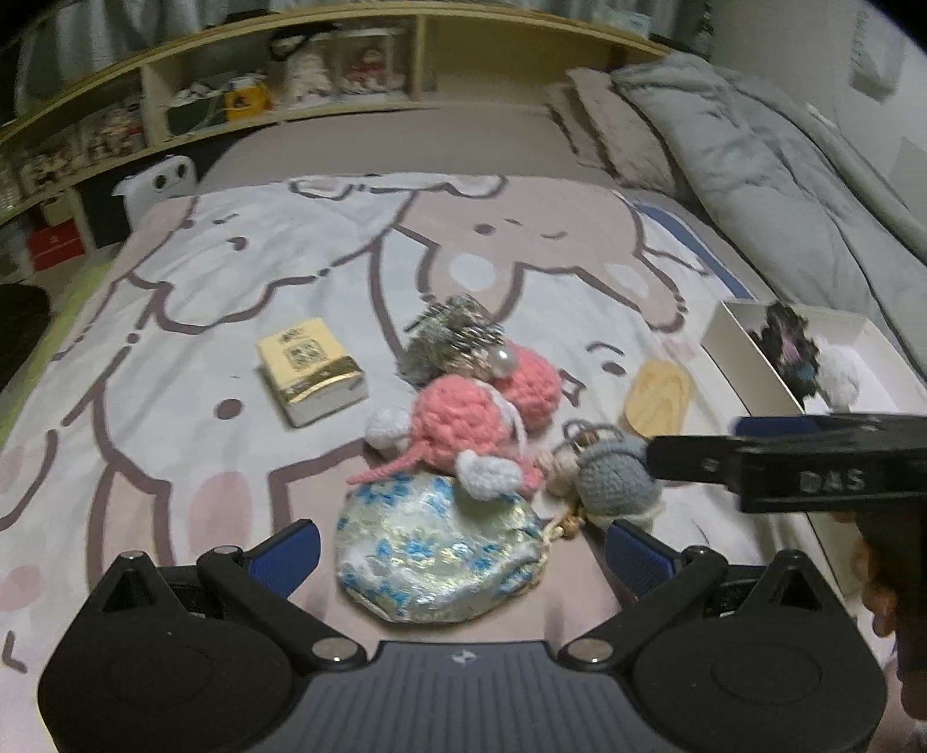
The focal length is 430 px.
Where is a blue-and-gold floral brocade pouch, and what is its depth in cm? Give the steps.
Position in the image: (420, 552)
Endpoints: (335, 547), (548, 547)
Span in pixels = 548 - 335 = 213 px
True span ≈ 10.1 cm
Depth = focal length · true span / span in pixels = 430 · 10.1 / 213 = 20.4 cm
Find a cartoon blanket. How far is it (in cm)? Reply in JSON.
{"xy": [152, 438], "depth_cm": 23.3}
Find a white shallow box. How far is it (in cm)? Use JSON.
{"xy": [725, 336], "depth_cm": 32.4}
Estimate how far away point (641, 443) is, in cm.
21.8
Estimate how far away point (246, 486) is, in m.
0.225
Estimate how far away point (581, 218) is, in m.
0.497
